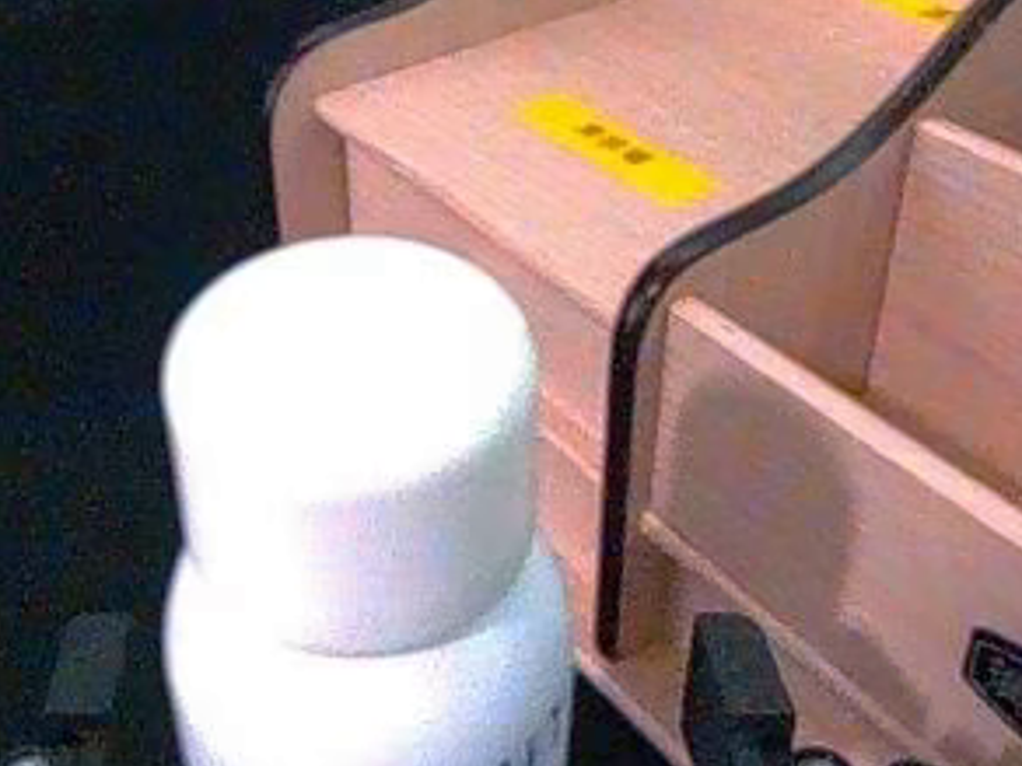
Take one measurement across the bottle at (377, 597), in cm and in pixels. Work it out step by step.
Actual size ≈ 4.4 cm
Edge pixels: (167, 605), (566, 591)
Size in pixels = √((566 − 167)² + (605 − 591)²) = 399 px
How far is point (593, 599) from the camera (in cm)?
26.8
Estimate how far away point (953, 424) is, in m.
0.25
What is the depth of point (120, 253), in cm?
41.1
